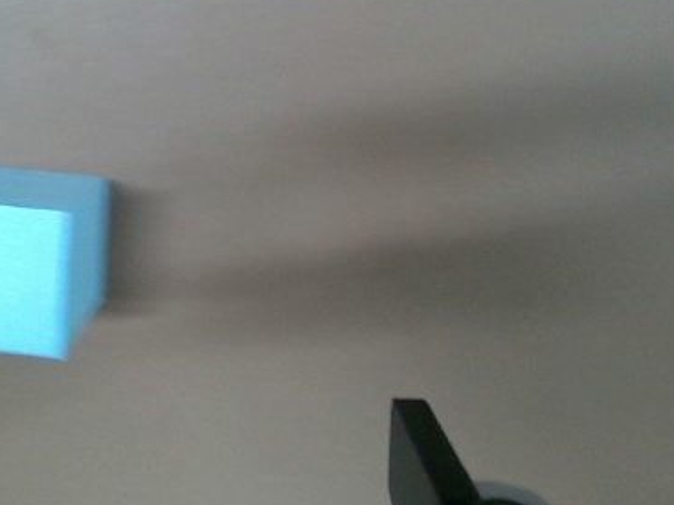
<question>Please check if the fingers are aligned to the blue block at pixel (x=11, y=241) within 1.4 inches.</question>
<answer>No.</answer>
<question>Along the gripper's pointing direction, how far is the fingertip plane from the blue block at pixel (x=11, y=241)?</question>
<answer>The axial distance from the jaws to the blue block at pixel (x=11, y=241) is 88 millimetres.</answer>
